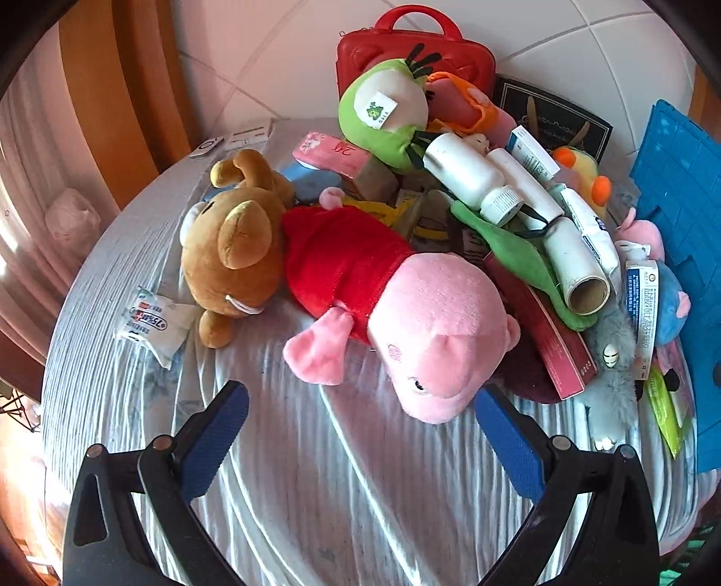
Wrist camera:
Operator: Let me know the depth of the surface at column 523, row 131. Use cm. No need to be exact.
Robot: 22 cm.
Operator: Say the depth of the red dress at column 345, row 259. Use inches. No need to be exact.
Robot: 7 in.
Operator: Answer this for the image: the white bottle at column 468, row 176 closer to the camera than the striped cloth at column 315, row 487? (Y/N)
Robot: N.
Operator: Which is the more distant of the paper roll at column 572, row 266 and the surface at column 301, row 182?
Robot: The surface at column 301, row 182.
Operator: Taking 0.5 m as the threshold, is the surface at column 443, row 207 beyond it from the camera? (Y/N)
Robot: N.
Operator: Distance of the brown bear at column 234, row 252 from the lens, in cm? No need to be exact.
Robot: 16 cm.
